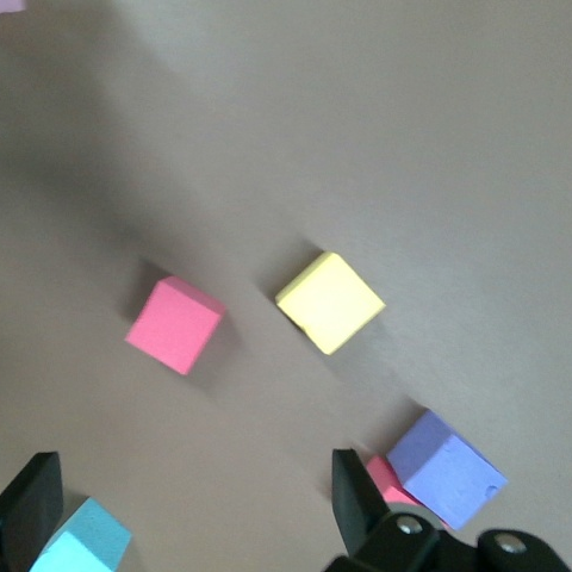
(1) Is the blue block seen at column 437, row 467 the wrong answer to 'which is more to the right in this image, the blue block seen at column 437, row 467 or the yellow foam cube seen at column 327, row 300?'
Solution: no
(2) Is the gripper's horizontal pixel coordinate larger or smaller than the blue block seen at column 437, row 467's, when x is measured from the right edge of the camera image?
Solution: larger
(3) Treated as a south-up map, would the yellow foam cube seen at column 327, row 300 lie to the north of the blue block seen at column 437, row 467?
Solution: no
